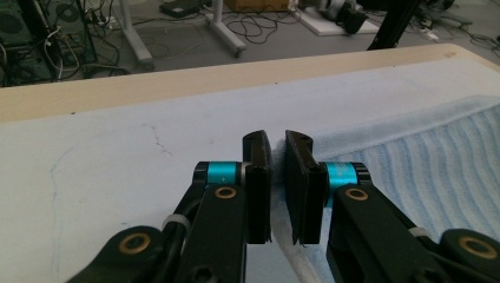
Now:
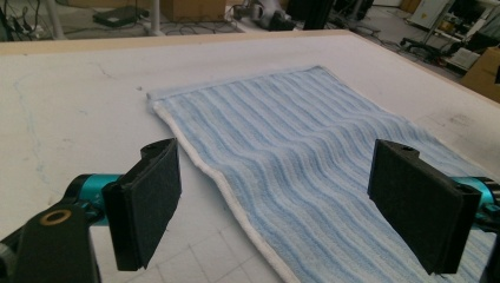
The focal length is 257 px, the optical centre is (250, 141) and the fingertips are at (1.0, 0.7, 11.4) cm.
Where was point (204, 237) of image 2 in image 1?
out of view
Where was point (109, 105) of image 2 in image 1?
[159, 207]
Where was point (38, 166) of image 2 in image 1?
out of view
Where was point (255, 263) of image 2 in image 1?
out of view
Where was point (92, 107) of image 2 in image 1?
[137, 212]
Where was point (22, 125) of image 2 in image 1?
[48, 252]
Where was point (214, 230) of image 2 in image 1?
out of view
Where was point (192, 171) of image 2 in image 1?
out of view
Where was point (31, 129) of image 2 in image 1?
[56, 259]
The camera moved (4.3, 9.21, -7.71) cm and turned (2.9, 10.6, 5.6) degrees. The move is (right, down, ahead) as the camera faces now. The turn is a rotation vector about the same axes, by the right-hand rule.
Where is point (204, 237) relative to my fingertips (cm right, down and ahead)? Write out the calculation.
Match in image 1: out of view, so can't triangulate
Depth by eye ~ 15.6 cm
Right of the camera = (x - centre x) * depth / focal length = (204 - 250) * 15.6 / 257 = -2.8 cm
Down from the camera = (y - centre y) * depth / focal length = (237 - 141) * 15.6 / 257 = 5.8 cm
Offset = (right, down, depth) - fingertips = (-2.8, 5.8, 15.6) - (1.0, 0.7, 11.4) = (-3.8, 5.1, 4.2) cm
Between the fingers? no
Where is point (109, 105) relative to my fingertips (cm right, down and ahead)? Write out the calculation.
Match in image 1: (159, 207)
Lens distortion: small
With the camera's turn undone = (159, 207) rotated by (-2.9, -10.6, -5.6) degrees = (108, 240)
Shift in y = 240 - 105 = 135 px
Pixels from centre = 240 - 141 = 99 px
Depth = (focal length * move down - pixels from centre * move ahead) / shift = (257 * 9.21 - 99 * (-7.71)) / 135 = (2366.97 - (-763.29)) / 135 = 3130.26 / 135 = 23.2 cm
Right of the camera = (x - centre x) * depth / focal length = (109 - 250) * 23.2 / 257 = -12.7 cm
Down from the camera = (y - centre y) * depth / focal length = (105 - 141) * 23.2 / 257 = -3.2 cm
Offset = (right, down, depth) - fingertips = (-12.7, -3.2, 23.2) - (1.0, 0.7, 11.4) = (-13.7, -3.9, 11.8) cm
Between the fingers? no
